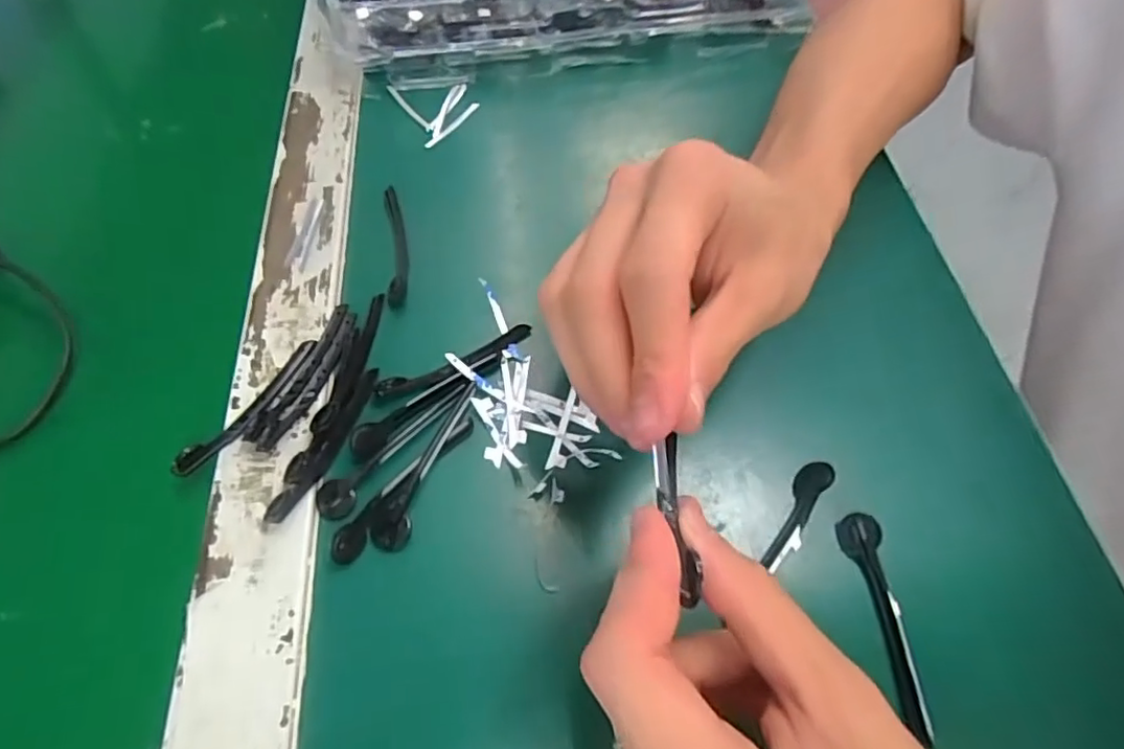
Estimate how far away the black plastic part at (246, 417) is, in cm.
26.0
